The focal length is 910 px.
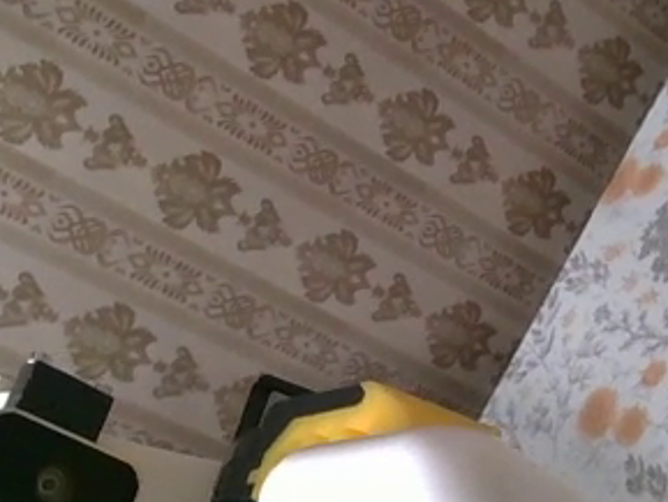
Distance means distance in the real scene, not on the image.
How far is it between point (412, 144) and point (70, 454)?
608 millimetres

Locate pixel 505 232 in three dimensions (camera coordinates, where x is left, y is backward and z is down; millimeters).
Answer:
(-160, -827, -17)

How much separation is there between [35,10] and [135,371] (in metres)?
0.291

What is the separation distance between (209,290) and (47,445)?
22.10 inches

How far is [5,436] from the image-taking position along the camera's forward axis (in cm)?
20.7

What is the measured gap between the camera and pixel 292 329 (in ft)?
2.607

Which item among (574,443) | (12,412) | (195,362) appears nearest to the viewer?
(12,412)

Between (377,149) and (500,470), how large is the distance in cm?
65.9

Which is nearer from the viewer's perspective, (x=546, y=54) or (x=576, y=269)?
(x=576, y=269)

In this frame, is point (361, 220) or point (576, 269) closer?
point (576, 269)

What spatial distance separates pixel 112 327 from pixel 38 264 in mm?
75

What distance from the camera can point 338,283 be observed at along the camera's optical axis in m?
0.798

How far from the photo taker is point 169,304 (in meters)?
0.767

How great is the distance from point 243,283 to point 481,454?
64.5cm

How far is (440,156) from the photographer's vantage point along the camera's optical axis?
0.801 m

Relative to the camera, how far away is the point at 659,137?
0.724 metres

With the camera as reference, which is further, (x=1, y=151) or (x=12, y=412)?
(x=1, y=151)

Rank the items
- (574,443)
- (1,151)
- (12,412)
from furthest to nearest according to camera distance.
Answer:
(1,151), (574,443), (12,412)

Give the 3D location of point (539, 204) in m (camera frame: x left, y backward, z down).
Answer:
(-0.193, -0.830, -0.043)

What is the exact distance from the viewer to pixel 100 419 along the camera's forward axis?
23.2cm

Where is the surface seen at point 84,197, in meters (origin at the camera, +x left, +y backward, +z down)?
(0.193, -0.738, -0.041)

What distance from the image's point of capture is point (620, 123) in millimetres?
836

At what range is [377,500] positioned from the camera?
0.483 feet
